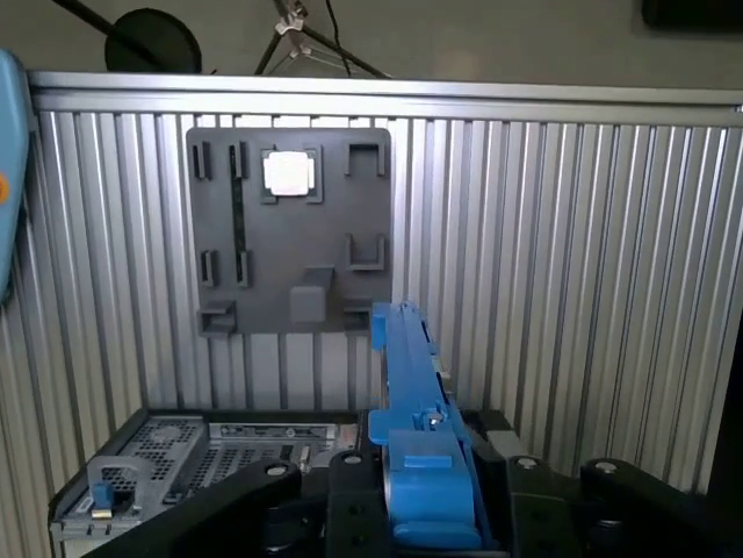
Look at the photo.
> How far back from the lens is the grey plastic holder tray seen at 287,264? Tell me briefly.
Around 49.0 centimeters.
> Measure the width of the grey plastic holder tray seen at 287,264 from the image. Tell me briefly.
Probably around 20.6 centimeters.
